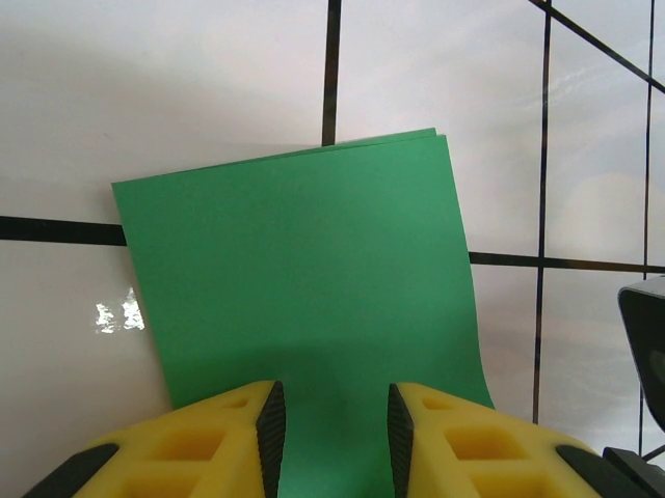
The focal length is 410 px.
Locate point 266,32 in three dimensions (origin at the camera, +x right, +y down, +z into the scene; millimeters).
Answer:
(-15, -51, 95)

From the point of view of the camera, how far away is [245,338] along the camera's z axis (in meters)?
0.091

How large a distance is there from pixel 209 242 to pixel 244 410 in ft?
0.112

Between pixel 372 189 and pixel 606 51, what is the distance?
16.0 cm

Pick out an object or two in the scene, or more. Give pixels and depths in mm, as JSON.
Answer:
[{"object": "paper", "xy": [302, 281], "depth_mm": 99}]

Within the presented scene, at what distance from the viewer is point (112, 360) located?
0.078m

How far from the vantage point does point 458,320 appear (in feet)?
0.424

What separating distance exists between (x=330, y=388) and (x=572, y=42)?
17.3 cm

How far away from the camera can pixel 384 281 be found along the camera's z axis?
0.113 m

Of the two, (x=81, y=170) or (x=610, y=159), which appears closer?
(x=81, y=170)

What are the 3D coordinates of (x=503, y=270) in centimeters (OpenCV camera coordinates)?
(6.1, 0.7, 14.5)

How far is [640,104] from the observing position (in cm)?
20.9

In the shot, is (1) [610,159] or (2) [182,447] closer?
(2) [182,447]

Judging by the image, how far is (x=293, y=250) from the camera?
97mm

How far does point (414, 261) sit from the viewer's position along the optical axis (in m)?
0.119

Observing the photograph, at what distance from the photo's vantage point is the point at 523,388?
152 mm

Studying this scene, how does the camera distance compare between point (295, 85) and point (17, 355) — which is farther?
point (295, 85)

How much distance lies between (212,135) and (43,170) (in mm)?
32
